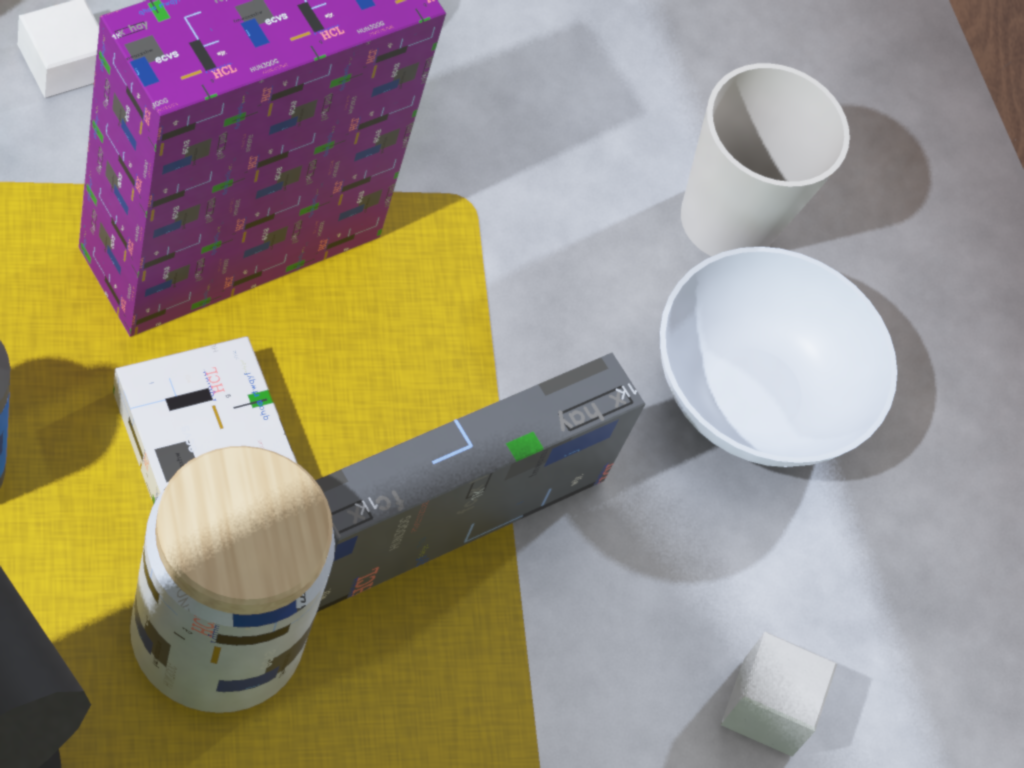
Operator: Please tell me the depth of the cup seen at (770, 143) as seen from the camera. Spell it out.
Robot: five feet
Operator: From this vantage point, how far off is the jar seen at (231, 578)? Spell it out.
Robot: four feet
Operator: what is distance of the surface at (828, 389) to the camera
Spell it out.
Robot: four feet
